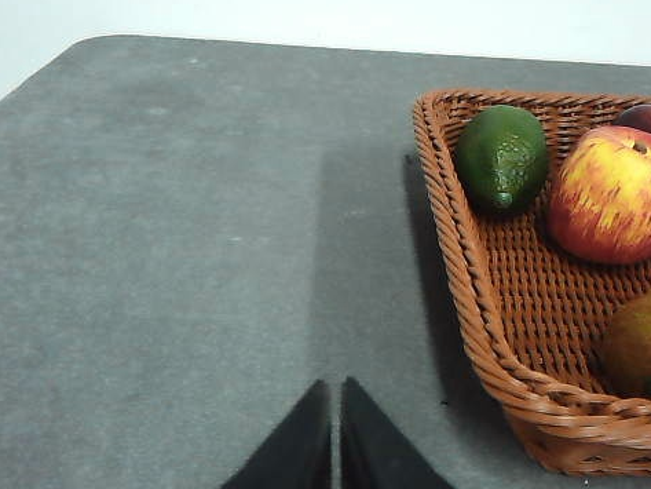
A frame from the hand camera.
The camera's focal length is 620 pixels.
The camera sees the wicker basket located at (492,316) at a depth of 0.228 metres.
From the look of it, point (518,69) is 0.671 metres from the camera.
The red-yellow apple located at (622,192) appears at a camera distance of 0.309 metres.
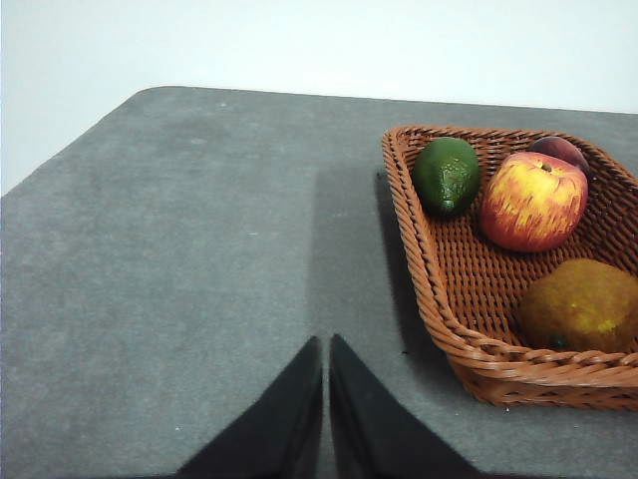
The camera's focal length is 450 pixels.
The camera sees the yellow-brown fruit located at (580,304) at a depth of 0.240 metres.
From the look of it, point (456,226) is 0.378 metres from the camera.
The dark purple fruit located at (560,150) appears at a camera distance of 0.367 metres.
